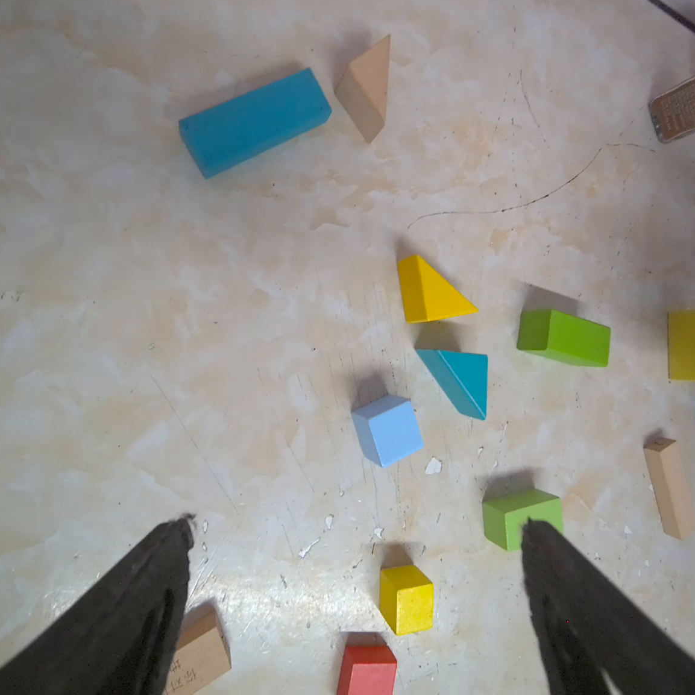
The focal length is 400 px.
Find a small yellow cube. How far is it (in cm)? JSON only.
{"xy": [405, 588], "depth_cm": 24.5}
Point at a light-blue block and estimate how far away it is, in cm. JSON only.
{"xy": [257, 120], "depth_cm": 24.2}
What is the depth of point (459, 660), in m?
0.280
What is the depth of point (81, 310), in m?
0.216
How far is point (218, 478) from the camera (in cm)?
23.4
